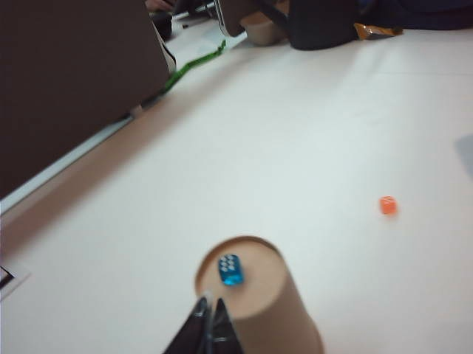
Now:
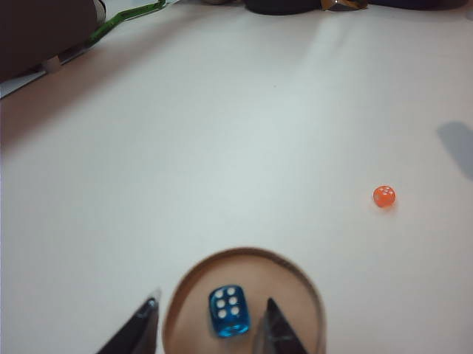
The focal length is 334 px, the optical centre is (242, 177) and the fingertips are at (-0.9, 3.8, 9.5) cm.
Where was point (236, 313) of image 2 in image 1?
[232, 269]
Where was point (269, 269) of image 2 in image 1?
[260, 249]
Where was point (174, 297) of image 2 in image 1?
[203, 265]
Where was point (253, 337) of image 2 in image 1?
[243, 284]
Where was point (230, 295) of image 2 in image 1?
[230, 259]
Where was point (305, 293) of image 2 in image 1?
[278, 261]
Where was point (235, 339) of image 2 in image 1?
[235, 286]
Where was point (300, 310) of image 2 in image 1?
[274, 271]
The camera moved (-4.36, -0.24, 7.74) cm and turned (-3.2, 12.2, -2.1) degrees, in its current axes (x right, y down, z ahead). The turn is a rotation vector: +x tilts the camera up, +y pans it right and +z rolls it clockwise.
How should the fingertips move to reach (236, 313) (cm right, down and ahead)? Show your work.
Same point in image 1: (232, 269)
Lens distortion: small
Corrected for the turn = (232, 269) rotated by (3.2, -12.2, 2.1) degrees = (157, 250)
Parallax in x = 157 − 236 = -79 px
Pixels from centre = 157 − 242 = -85 px
Depth = (focal length × move right − pixels from centre × move ahead) / parallax = (334 × (-4.36) − (-85) × 7.74) / (-79) = (-1456.24 − (-657.9)) / (-79) = -798.34 / (-79) = 10.1 cm
Right of the camera = (x − centre x) × depth / focal length = (236 − 242) × 10.1 / 334 = -0.2 cm
Down from the camera = (y − centre y) × depth / focal length = (313 − 177) × 10.1 / 334 = 4.1 cm
Offset = (right, down, depth) − fingertips = (-0.2, 4.1, 10.1) − (-0.9, 3.8, 9.5) = (0.7, 0.3, 0.6) cm
Between the fingers? yes
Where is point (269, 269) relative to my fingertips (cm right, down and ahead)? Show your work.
Same point in image 1: (260, 249)
Lens distortion: small
Corrected for the turn = (260, 249) rotated by (3.2, -12.2, 2.1) degrees = (186, 230)
Parallax in x = 186 − 269 = -83 px
Pixels from centre = 186 − 242 = -56 px
Depth = (focal length × move right − pixels from centre × move ahead) / parallax = (334 × (-4.36) − (-56) × 7.74) / (-83) = (-1456.24 − (-433.44)) / (-83) = -1022.8 / (-83) = 12.3 cm
Right of the camera = (x − centre x) × depth / focal length = (269 − 242) × 12.3 / 334 = 1.0 cm
Down from the camera = (y − centre y) × depth / focal length = (269 − 177) × 12.3 / 334 = 3.4 cm
Offset = (right, down, depth) − fingertips = (1.0, 3.4, 12.3) − (-0.9, 3.8, 9.5) = (1.9, -0.4, 2.8) cm
Between the fingers? no
